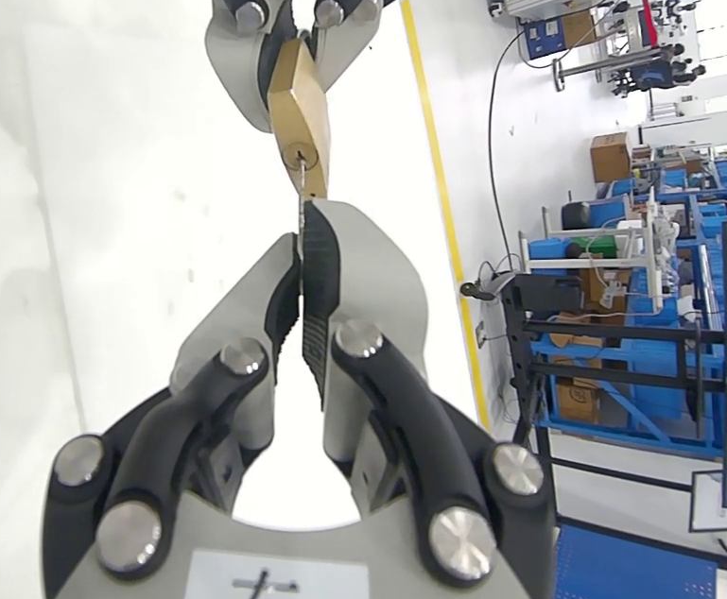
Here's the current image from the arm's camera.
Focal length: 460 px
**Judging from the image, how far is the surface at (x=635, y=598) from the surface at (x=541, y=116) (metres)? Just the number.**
3.25

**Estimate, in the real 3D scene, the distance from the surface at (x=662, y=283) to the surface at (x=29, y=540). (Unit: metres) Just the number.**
3.38

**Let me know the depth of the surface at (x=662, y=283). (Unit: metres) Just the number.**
2.96

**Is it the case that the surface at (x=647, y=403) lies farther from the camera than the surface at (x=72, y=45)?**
Yep

